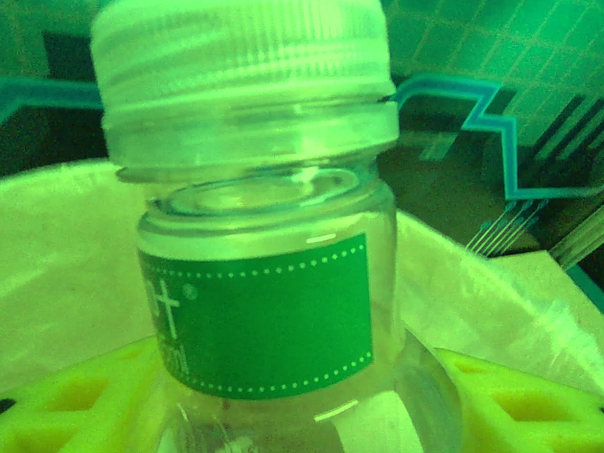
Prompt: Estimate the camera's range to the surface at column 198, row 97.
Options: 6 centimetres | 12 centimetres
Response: 6 centimetres

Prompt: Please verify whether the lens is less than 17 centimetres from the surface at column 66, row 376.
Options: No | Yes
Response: Yes

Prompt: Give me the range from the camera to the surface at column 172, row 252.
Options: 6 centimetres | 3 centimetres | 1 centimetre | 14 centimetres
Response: 6 centimetres

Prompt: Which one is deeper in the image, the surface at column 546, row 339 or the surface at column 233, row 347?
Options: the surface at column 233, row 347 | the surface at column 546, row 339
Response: the surface at column 546, row 339

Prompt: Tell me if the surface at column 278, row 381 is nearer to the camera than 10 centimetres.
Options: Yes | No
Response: Yes

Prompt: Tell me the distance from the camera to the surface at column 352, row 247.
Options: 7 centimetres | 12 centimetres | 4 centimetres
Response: 7 centimetres

